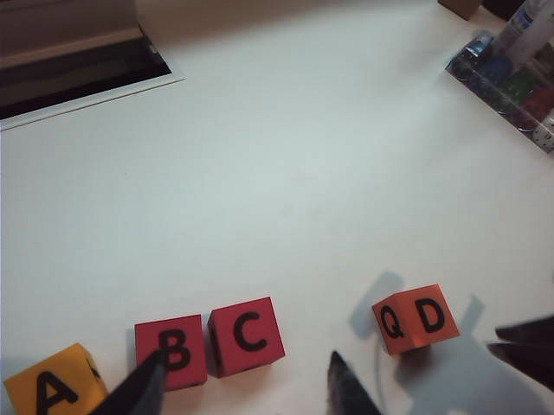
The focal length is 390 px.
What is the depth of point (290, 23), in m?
0.59
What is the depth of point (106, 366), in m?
0.33
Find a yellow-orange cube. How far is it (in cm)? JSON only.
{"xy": [53, 389], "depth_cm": 27.4}
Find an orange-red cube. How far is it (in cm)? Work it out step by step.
Location: (415, 318)
Edge pixels: (380, 330), (449, 307)
Size in pixels = sqrt((449 - 380)**2 + (330 - 307)**2) = 73 px
Actual size ~ 7.1 cm
Depth = focal length * actual size / size in pixels = 390 * 7.1 / 73 = 37.9 cm
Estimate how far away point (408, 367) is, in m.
0.39
